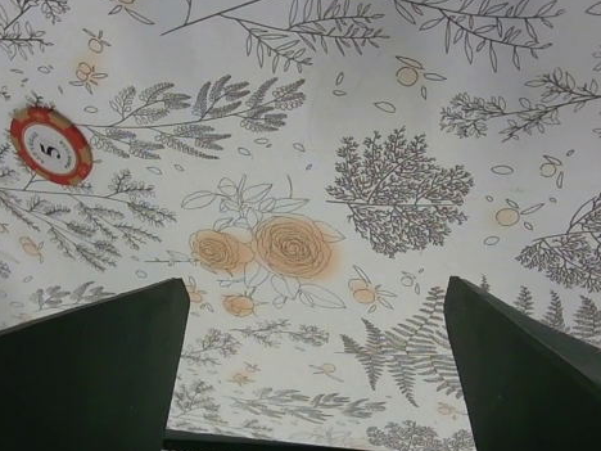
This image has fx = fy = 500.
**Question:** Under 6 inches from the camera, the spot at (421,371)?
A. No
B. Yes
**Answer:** A

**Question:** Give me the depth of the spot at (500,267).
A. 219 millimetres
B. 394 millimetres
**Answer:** A

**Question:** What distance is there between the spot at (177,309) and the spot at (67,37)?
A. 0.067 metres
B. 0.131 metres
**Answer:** B

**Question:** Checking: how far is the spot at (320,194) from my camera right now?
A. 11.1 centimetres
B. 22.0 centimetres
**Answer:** B

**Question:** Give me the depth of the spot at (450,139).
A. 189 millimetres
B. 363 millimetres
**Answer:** A

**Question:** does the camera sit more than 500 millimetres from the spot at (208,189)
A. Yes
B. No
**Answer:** B

